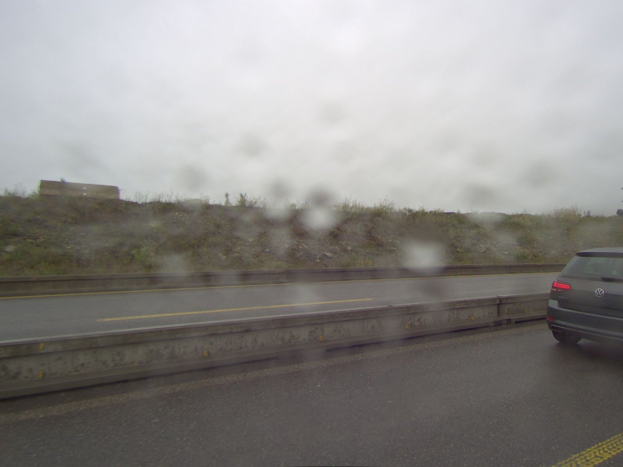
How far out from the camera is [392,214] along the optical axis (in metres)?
28.1

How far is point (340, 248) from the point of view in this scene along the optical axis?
23.2 m

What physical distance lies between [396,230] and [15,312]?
2244 centimetres

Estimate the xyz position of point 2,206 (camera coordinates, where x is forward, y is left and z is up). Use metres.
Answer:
(17.32, 13.21, 1.12)

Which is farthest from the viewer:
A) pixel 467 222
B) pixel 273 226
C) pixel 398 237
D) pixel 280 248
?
pixel 467 222

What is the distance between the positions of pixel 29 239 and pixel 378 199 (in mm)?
21540

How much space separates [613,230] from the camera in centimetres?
4134

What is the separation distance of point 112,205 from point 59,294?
11570mm

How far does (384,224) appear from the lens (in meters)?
26.9

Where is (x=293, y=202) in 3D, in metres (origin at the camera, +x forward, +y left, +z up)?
(25.39, 1.14, 1.94)

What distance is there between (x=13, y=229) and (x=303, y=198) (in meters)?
15.6

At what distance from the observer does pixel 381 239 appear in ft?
82.5

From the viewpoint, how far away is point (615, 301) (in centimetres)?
412

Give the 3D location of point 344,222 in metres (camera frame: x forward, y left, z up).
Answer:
(25.58, -2.20, 0.73)

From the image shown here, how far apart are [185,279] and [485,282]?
9.75 metres

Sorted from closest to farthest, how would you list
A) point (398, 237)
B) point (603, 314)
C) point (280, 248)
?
point (603, 314) → point (280, 248) → point (398, 237)

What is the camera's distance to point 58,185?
20.8 metres

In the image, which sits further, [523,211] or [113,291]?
[523,211]

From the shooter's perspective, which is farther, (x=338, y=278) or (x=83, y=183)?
(x=83, y=183)

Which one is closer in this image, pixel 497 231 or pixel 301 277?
pixel 301 277

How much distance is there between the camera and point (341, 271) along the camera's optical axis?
1413cm

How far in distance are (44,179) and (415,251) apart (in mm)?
21412

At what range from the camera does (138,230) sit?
63.6ft
